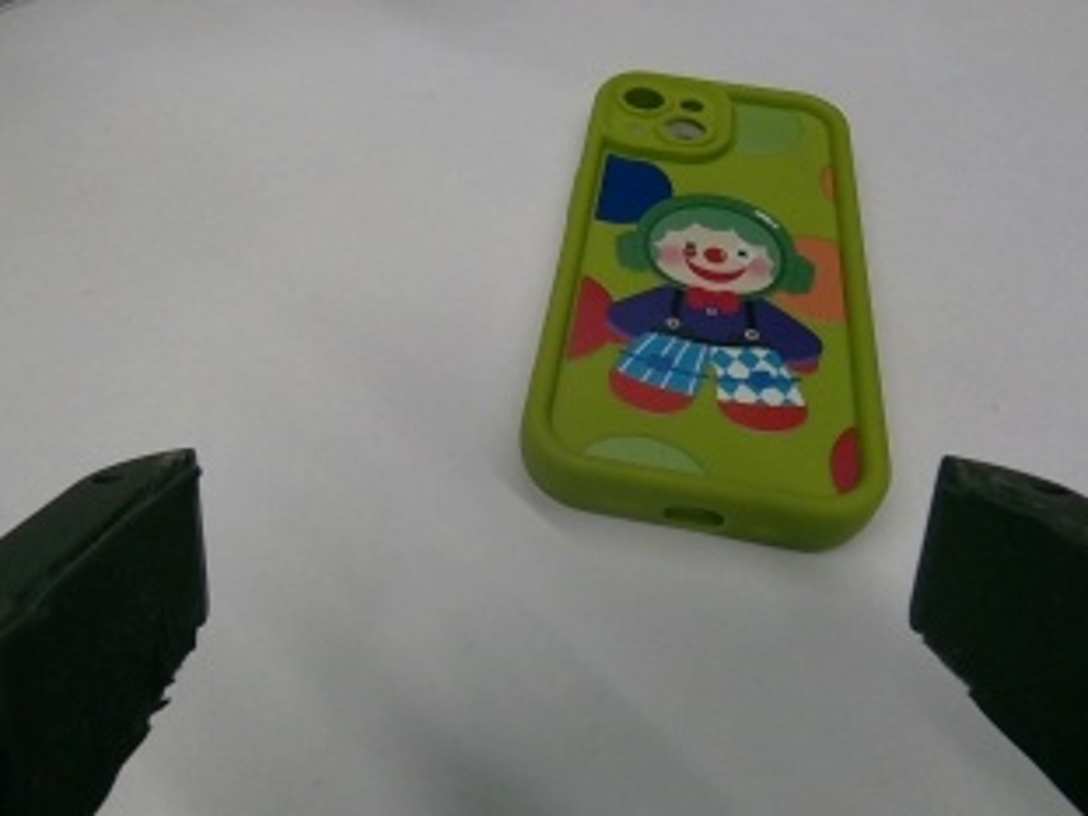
the clown-print phone case measured width (inches): 3
